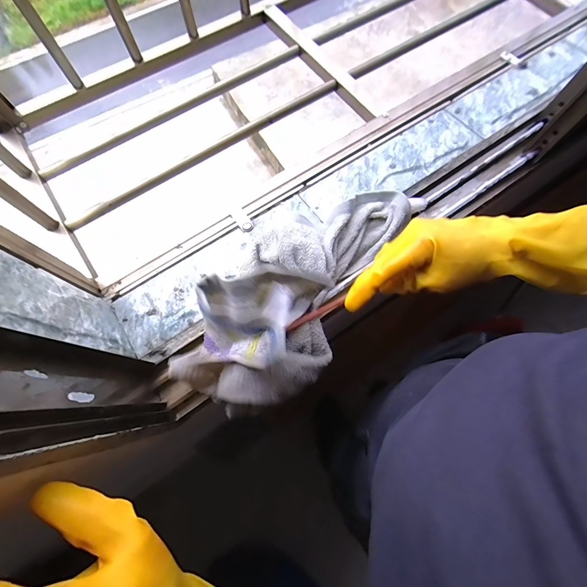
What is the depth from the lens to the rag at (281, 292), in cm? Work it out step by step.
Edge pixels: (366, 193), (230, 418)
Real size across the view ≈ 31.5 cm
Apparent size = √((366 − 230)² + (418 − 193)²) = 263 px
Focal length ≈ 310 px
Distance from the camera = focal length × real size / apparent size = 310 × 31.5 / 263 = 37.1 cm
